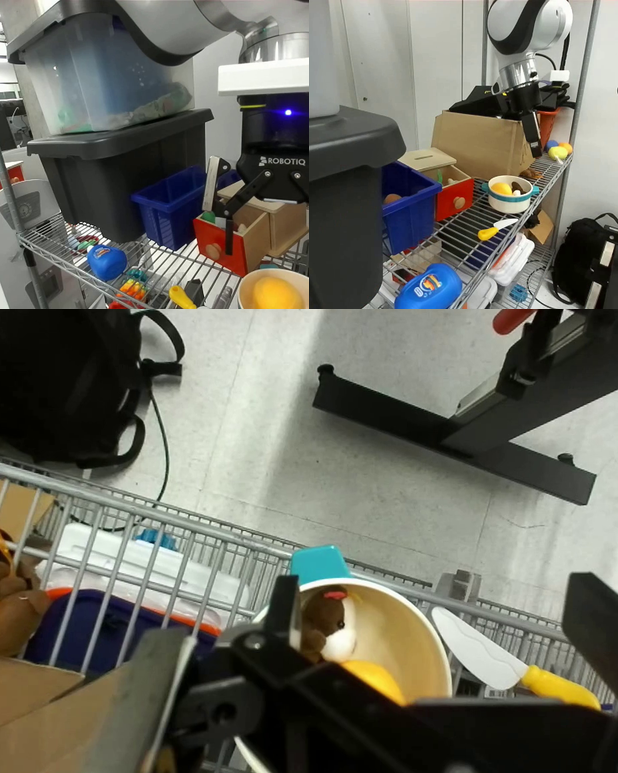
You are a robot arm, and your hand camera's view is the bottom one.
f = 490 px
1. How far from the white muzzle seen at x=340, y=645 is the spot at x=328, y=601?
2.7 cm
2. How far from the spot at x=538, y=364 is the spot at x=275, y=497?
74.5 cm
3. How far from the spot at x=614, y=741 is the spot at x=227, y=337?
109.3 cm
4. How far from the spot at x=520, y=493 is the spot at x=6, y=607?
100.8 cm
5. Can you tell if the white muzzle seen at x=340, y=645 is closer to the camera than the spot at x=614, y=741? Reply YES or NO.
NO
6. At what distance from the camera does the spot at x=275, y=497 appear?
104.6 cm
